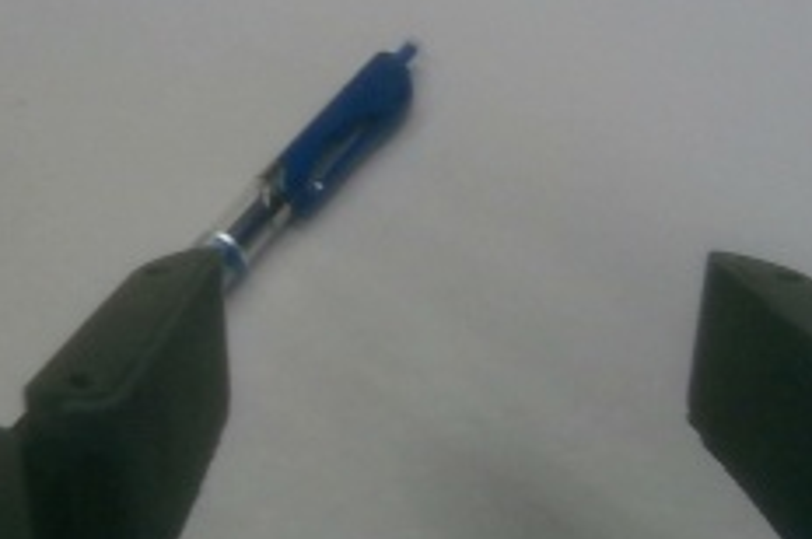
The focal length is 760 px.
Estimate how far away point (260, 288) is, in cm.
16.3
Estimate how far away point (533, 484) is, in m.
0.136
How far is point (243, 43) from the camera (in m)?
0.209
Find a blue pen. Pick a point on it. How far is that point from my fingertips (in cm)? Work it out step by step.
Where the fingertips would meet: pixel (451, 289), depth ≈ 11.2 cm
Blue pen: pixel (295, 183), depth ≈ 16.8 cm
Forward = object depth − fingertip depth = 16.8 − 11.2 = 5.6 cm
Right of the fingertips ≈ -3.0 cm
Down from the fingertips ≈ -2.0 cm
Total distance = √(forward² + right² + down²) = √(5.6² + (-3.0)² + (-2.0)²) = 6.7 cm
